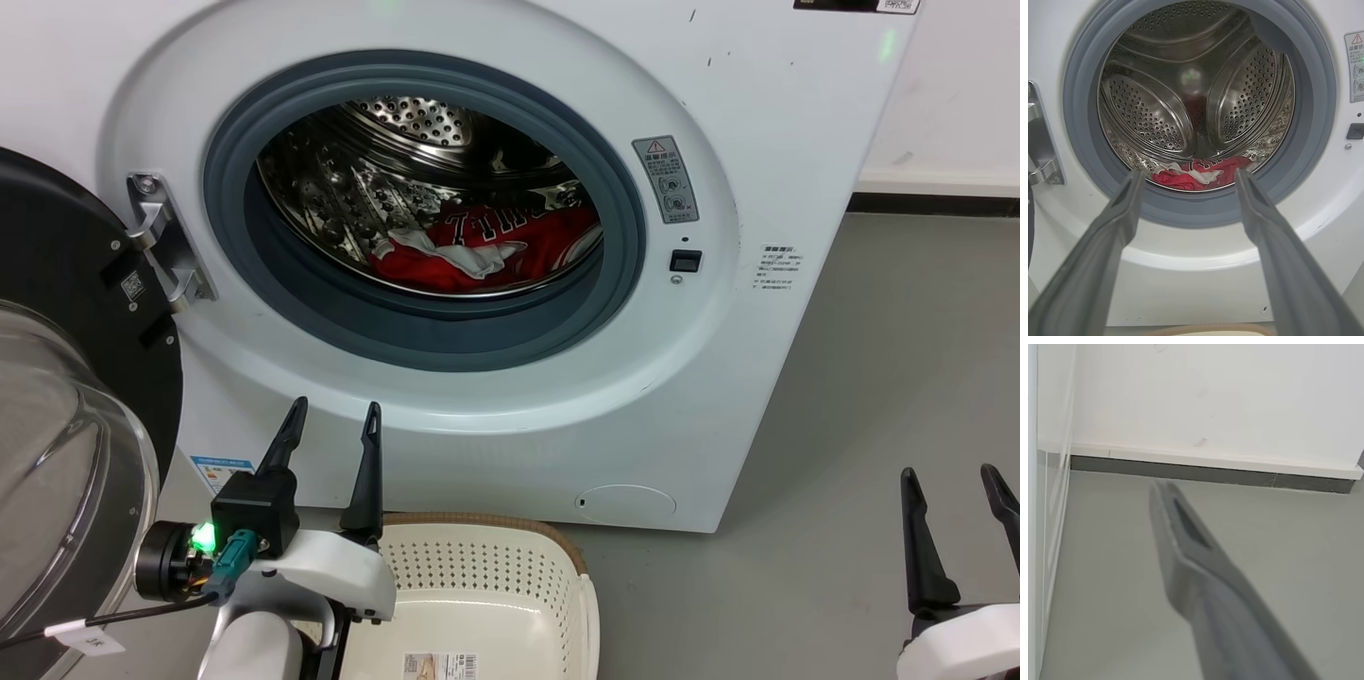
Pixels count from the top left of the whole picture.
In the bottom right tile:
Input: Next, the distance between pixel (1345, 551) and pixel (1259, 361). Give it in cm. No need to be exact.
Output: About 43 centimetres, straight-line.
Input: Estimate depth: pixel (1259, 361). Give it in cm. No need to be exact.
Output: It's about 90 centimetres away.
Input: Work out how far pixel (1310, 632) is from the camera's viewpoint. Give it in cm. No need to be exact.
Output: 78 centimetres, roughly.
